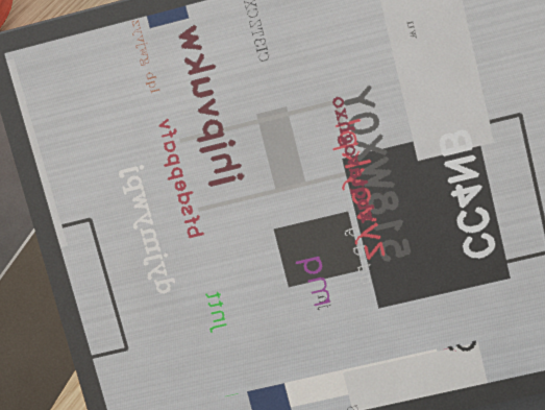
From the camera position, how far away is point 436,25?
0.466 meters

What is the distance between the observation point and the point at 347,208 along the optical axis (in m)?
0.481

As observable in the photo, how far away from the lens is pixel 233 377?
1.626ft

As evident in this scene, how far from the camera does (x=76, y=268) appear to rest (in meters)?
0.494

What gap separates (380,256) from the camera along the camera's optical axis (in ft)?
1.583

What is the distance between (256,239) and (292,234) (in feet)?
0.050

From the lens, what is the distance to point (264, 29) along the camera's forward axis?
47.2 centimetres

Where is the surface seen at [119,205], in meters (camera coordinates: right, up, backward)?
(-0.065, 0.000, -0.488)

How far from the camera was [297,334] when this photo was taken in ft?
1.609

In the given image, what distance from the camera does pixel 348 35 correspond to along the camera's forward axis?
47.0cm

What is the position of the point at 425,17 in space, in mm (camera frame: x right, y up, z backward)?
(62, 75, -466)

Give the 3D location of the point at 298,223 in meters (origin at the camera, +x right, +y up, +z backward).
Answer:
(0.011, -0.008, -0.483)

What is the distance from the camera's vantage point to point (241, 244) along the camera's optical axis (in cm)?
48.7
